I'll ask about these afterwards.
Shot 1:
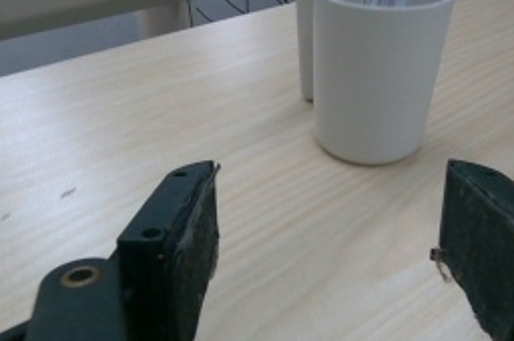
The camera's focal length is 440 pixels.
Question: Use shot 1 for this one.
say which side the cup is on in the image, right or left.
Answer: right

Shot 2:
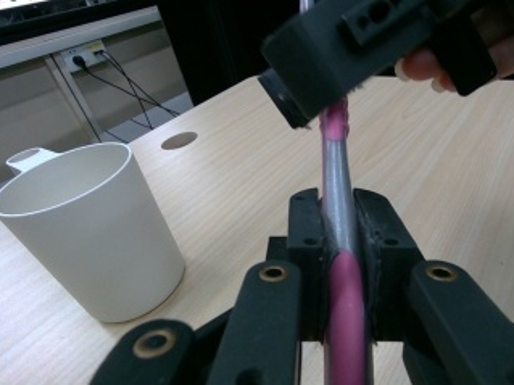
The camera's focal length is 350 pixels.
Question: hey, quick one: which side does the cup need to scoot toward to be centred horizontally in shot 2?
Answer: right

